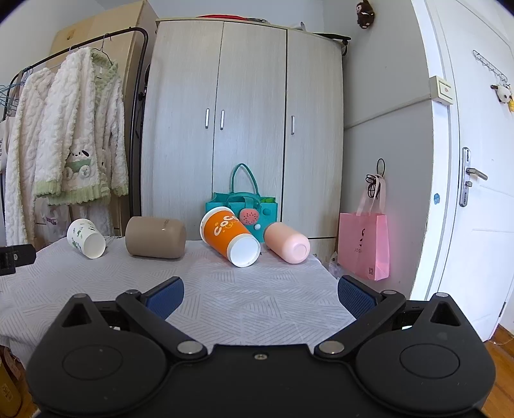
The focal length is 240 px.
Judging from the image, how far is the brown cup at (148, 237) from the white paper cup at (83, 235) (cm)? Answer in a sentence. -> The actual distance between the brown cup at (148, 237) and the white paper cup at (83, 235) is close to 14.0 cm.
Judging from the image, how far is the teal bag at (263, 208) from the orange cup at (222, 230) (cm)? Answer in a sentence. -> The actual distance between the teal bag at (263, 208) and the orange cup at (222, 230) is close to 54.8 cm.
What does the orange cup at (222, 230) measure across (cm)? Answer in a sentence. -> The real width of the orange cup at (222, 230) is roughly 6.9 cm.
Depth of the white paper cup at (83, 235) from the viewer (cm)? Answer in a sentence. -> Seen from the camera, the white paper cup at (83, 235) lies at a depth of 36.4 cm.
